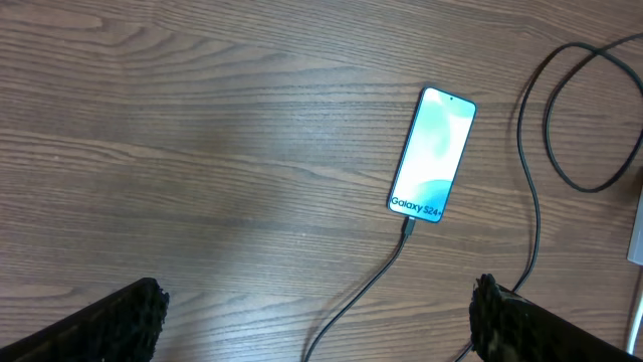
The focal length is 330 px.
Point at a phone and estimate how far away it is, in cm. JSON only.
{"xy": [445, 112], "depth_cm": 39.8}
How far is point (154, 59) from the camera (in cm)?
34.0
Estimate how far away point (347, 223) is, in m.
0.402
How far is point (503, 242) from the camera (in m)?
0.448
